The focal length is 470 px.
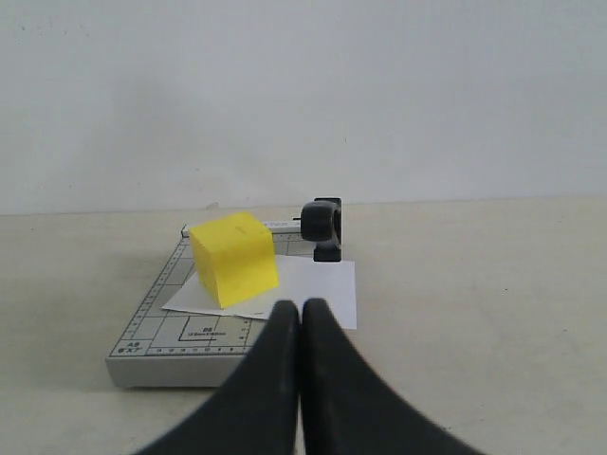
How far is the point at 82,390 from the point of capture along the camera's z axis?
412 millimetres

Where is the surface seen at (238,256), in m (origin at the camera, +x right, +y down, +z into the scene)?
(-0.058, 0.044, 0.423)

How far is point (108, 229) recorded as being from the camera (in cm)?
70.9

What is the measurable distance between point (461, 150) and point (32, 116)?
0.632 metres

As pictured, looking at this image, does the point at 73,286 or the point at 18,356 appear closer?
the point at 18,356

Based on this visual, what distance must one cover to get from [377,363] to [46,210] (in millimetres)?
628

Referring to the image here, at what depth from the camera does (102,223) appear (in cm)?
73.3

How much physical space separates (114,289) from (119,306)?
40mm

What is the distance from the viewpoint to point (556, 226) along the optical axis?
23.61 inches

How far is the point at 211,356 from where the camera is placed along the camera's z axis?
14.92 inches

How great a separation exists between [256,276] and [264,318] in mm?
44

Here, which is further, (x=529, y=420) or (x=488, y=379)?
(x=488, y=379)

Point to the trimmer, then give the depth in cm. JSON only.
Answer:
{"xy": [172, 333], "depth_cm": 41.0}

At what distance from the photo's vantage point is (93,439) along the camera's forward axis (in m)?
0.363

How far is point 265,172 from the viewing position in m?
0.709

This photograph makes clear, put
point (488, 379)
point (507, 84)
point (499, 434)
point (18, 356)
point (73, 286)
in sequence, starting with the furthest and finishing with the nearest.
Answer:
point (507, 84), point (73, 286), point (18, 356), point (488, 379), point (499, 434)

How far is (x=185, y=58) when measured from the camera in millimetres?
644

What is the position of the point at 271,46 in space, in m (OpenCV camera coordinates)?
(-0.040, -0.214, 0.624)
